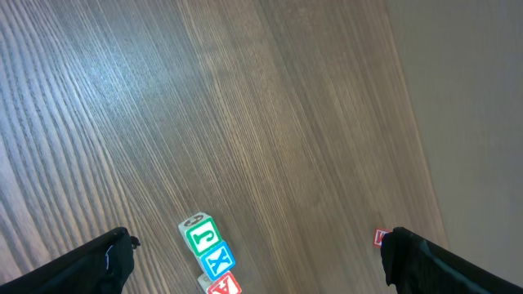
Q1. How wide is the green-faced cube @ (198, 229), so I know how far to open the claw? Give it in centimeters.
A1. 3.2 centimeters

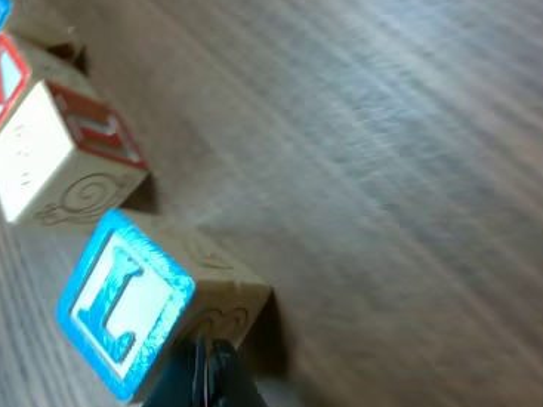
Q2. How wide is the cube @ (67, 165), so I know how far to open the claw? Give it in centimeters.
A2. 4.0 centimeters

